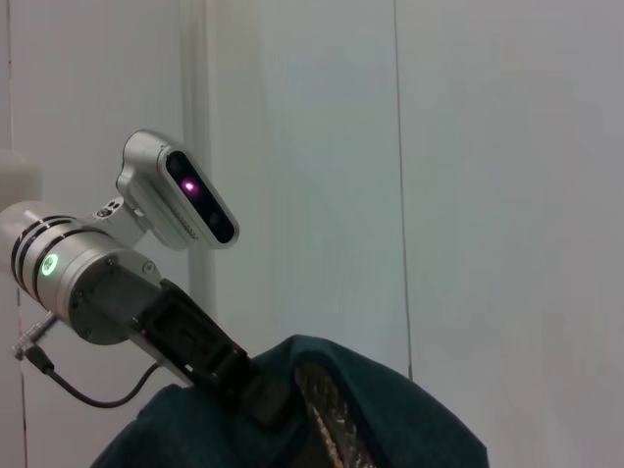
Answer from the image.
As the crow flies, the surface at column 541, row 446 to the surface at column 540, row 432 is 1.3 cm.
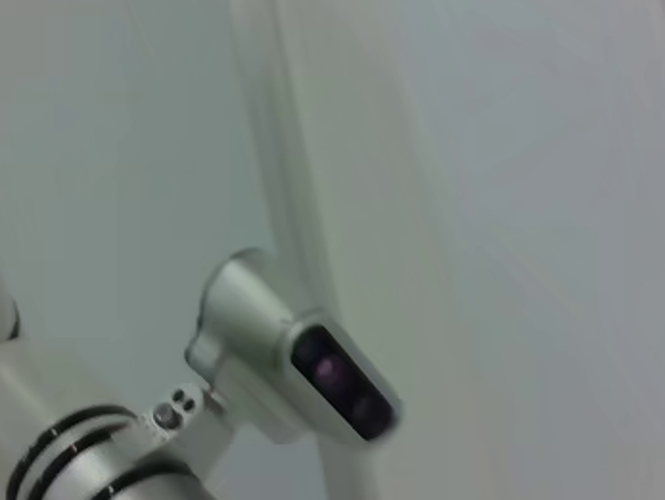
As the crow flies, the surface at column 656, row 466 to the surface at column 382, row 240 is 46.7 cm.
